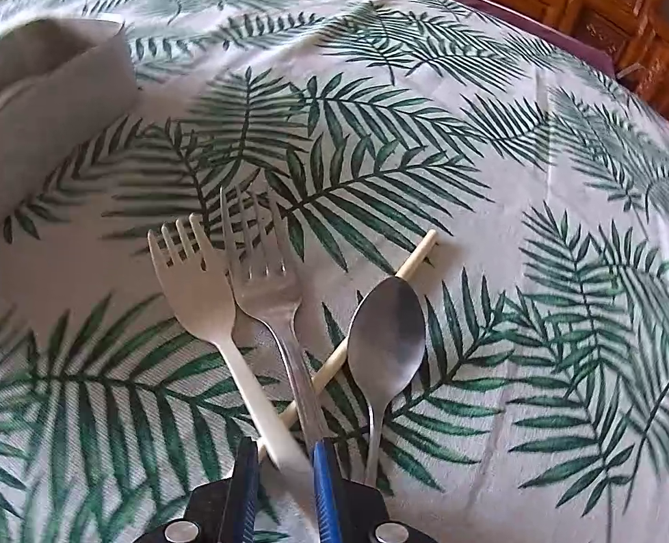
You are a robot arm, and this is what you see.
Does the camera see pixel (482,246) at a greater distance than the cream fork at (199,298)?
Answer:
yes
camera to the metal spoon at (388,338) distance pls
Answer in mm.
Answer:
151 mm
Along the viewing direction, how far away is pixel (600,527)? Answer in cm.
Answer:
12.8 cm
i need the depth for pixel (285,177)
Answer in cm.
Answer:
20.3 cm
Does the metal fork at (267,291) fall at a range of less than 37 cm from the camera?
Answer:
yes
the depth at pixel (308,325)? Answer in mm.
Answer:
160 mm
